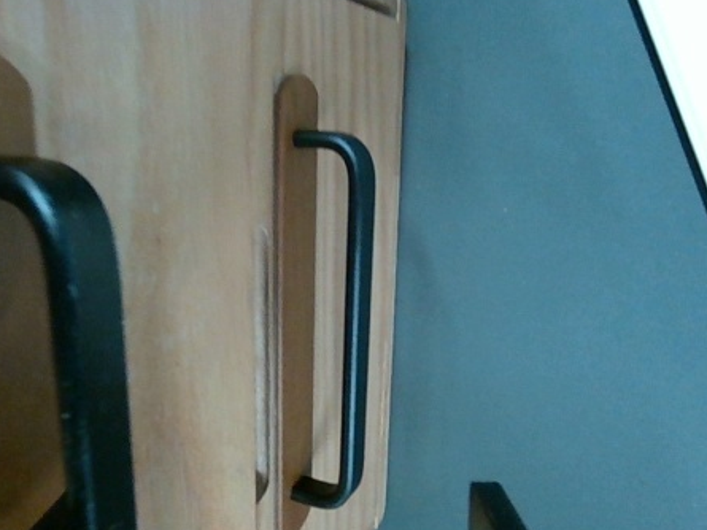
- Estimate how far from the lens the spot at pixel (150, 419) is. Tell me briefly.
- 7.4 inches or so.
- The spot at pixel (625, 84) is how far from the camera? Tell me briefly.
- It's about 12.5 inches away.
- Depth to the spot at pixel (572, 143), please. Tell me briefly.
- The depth is 13.2 inches.
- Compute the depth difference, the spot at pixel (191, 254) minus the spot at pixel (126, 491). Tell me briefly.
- 3.1 inches farther.
